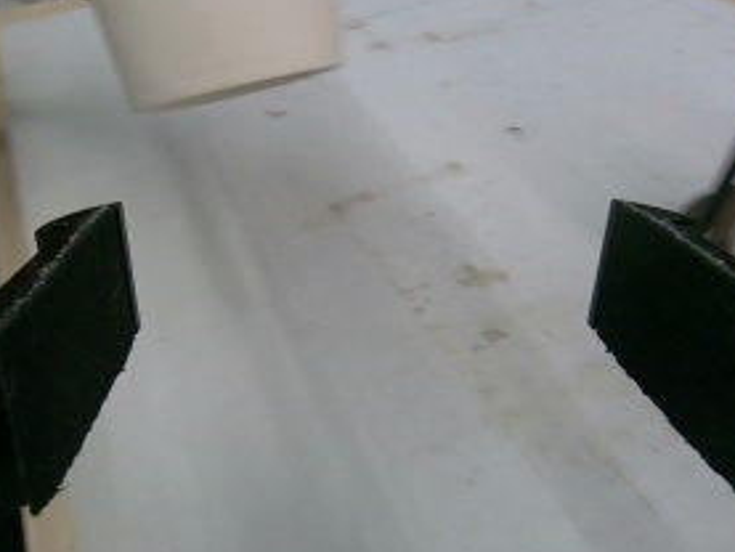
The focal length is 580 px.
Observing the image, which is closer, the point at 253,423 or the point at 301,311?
the point at 253,423

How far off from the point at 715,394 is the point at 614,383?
0.471 feet

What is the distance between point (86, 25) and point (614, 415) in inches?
17.27

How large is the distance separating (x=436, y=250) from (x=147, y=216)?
0.457 ft

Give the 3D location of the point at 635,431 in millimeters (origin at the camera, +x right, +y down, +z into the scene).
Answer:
(90, 52, 204)

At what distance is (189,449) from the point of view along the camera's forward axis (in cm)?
19.4

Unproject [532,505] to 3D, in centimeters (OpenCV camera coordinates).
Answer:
(5.1, 7.2, 18.6)

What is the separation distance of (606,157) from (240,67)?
24.3 centimetres

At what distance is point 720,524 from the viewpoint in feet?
0.604

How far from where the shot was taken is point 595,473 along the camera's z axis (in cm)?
19.3

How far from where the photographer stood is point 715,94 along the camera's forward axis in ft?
1.168

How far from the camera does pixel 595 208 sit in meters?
0.282

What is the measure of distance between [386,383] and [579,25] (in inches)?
13.11

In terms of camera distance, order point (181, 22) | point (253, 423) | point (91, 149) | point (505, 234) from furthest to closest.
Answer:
point (91, 149) → point (505, 234) → point (253, 423) → point (181, 22)

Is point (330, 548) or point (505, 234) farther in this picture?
point (505, 234)

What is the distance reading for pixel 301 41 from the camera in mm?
126

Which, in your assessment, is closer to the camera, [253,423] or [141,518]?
[141,518]

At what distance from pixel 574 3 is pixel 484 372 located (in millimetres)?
349

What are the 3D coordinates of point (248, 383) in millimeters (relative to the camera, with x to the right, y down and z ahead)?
(-45, 40, 212)

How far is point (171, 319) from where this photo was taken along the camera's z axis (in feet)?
0.757

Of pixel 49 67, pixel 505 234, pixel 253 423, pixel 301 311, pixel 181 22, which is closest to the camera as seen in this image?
pixel 181 22

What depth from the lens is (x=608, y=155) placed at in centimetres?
31.2

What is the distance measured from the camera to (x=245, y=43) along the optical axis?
0.120 m
